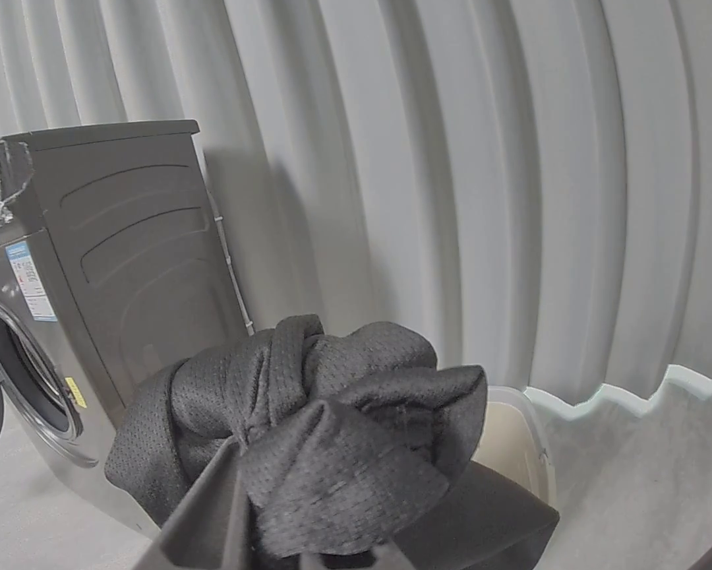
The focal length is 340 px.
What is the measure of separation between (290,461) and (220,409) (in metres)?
0.028

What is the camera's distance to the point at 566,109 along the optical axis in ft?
1.946

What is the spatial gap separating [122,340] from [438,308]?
2.113 feet

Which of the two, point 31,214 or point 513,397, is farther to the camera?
point 513,397

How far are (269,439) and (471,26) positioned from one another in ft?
2.408

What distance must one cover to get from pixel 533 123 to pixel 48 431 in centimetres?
121.8

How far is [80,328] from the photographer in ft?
1.124

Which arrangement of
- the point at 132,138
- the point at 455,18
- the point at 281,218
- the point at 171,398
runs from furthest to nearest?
1. the point at 281,218
2. the point at 455,18
3. the point at 132,138
4. the point at 171,398

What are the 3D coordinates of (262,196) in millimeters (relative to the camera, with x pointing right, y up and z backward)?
(-225, 220, -806)

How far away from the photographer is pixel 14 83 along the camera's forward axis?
690mm

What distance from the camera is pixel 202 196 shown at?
1.986 feet

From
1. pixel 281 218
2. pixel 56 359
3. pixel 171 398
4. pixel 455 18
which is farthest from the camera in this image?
pixel 281 218

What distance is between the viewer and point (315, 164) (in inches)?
28.17

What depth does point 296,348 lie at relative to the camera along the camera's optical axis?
8.6cm

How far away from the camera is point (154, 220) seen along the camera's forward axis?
0.481 m

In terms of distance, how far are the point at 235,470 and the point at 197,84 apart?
836 mm

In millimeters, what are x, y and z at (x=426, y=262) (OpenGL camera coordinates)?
(152, 46, -755)

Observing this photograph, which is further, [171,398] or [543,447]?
[543,447]

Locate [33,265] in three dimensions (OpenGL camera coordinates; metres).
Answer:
(-0.371, 0.016, -0.286)

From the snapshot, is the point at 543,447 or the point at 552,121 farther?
the point at 552,121

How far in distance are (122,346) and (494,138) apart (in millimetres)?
737

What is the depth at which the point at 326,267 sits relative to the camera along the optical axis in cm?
80.0

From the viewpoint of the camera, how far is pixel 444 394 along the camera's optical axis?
0.268ft
